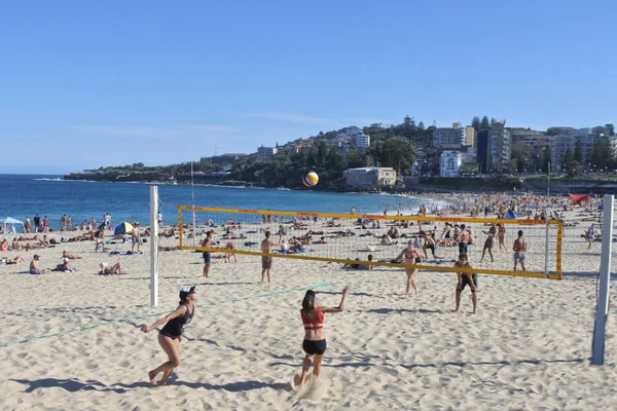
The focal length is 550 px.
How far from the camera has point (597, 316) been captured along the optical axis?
6.14 metres

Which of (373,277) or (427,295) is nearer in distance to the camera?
(427,295)

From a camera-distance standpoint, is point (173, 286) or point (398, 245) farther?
point (398, 245)

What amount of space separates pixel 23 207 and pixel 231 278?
52.3 m

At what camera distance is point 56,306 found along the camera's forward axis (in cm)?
891

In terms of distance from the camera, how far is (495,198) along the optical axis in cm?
6638

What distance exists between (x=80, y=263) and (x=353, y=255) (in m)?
8.61

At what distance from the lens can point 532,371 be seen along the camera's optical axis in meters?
6.03

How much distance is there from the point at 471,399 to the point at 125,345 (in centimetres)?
409

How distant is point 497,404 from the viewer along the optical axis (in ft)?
17.1

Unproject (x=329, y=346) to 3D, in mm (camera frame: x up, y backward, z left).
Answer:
(-1757, -6883, -262)

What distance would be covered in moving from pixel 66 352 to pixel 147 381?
1.39m

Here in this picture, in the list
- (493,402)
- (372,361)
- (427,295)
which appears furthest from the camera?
(427,295)

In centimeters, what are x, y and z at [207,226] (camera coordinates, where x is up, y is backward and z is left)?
(-119, -3116, 570)

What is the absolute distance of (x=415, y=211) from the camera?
170 feet

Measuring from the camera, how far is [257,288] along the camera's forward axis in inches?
421

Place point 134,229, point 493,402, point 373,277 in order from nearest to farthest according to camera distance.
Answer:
point 493,402 < point 373,277 < point 134,229

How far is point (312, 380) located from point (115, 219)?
41402mm

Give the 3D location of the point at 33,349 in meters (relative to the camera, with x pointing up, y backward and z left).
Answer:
(-1.72, -6.59, 3.27)

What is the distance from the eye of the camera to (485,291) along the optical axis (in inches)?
404

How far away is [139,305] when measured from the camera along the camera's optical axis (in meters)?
8.77

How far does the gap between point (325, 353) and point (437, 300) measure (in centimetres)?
351
